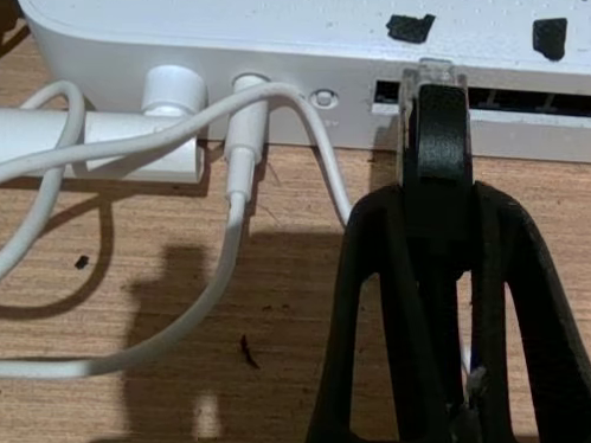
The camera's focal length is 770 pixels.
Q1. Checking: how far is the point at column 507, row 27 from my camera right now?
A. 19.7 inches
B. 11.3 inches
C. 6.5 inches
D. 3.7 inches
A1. C

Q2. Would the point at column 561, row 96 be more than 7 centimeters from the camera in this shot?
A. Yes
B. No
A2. A

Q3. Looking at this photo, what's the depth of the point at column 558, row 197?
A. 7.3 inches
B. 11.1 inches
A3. A

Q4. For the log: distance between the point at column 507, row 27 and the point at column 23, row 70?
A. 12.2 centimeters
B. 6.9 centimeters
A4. A

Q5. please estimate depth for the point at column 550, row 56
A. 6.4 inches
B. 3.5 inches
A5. A

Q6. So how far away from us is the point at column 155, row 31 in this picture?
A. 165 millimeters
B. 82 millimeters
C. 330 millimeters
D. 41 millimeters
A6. A

